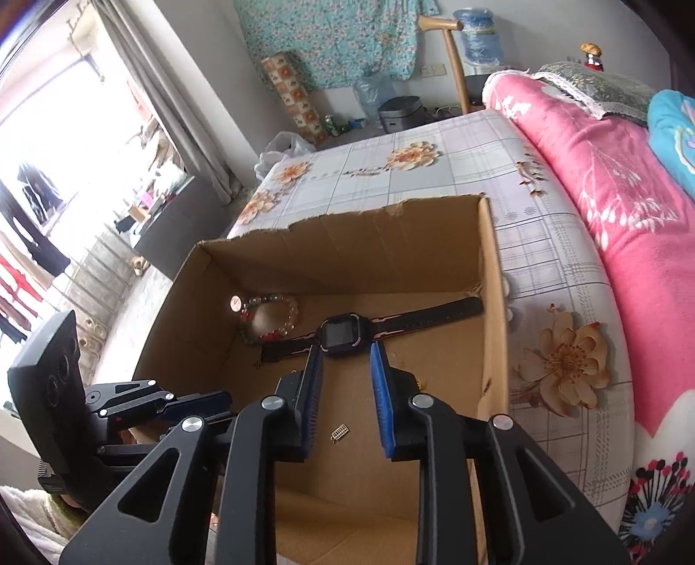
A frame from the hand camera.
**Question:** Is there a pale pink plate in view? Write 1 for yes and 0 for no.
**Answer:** 0

**Question:** From where this photo was taken, how far away is the spot at pixel 537,171?
**Answer:** 269 mm

**Question:** Find a watch and give the pixel.
**Answer:** 341,332

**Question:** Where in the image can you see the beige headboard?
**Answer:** not found

